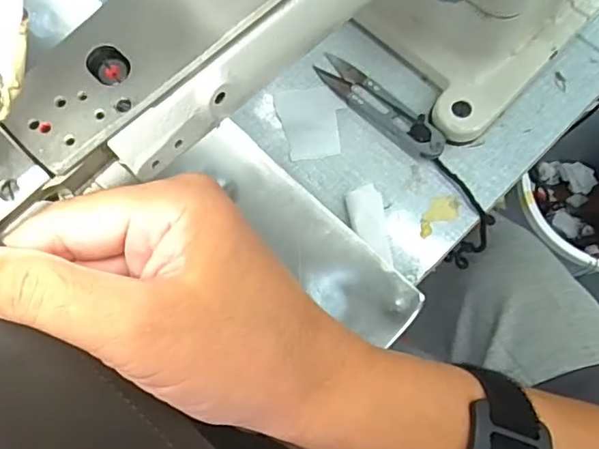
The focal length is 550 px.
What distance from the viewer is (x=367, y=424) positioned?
0.182m

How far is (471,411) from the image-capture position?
0.635 feet

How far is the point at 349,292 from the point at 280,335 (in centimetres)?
14.3

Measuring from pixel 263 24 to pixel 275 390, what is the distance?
5.19 inches

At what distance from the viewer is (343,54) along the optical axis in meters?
0.375

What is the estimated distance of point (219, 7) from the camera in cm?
20.0

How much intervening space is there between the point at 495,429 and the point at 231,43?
16.7 centimetres

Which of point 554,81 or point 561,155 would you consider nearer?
point 554,81

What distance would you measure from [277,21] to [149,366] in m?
0.134

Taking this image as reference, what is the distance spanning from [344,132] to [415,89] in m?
0.056

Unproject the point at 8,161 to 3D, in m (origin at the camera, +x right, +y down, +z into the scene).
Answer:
(-0.100, -0.022, 0.187)

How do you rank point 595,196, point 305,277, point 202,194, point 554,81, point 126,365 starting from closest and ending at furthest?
point 126,365, point 202,194, point 305,277, point 554,81, point 595,196

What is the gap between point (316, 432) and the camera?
0.589 feet

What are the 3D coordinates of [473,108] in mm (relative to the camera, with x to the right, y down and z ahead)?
(109, -73, 342)

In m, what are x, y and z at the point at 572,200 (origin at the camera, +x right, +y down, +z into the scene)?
(0.482, -0.043, 0.964)

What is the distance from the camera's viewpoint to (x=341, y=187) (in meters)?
0.349

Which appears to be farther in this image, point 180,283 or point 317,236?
point 317,236

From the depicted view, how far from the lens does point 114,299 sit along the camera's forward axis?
159 millimetres

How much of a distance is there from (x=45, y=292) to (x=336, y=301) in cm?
18.0

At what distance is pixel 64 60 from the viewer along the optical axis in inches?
7.76

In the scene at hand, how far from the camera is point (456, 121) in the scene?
0.340 m

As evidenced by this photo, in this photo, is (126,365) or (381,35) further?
(381,35)

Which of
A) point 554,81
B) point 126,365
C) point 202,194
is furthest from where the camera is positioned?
point 554,81
